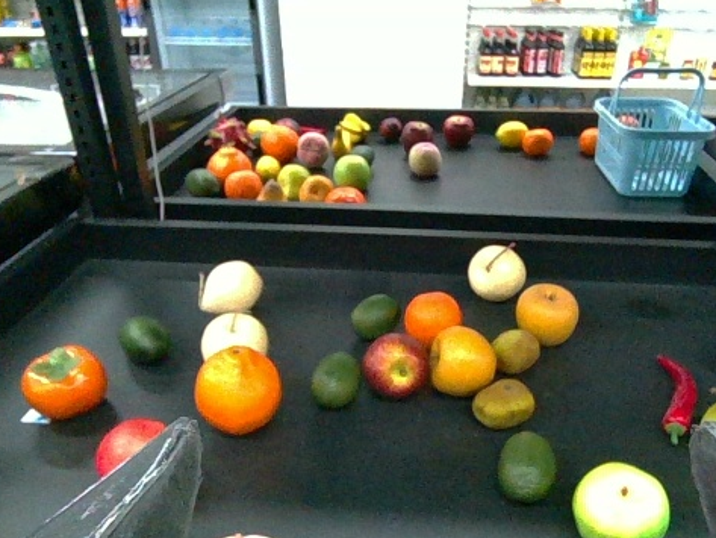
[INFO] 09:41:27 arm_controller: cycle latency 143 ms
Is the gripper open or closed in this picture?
It's open
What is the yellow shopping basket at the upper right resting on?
The basket is blue; it's on the black display
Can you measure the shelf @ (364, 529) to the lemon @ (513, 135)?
131.5 cm
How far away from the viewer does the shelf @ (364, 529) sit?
57.2 cm
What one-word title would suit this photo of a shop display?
Produce
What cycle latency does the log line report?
The log line reports a cycle latency of 143 ms.
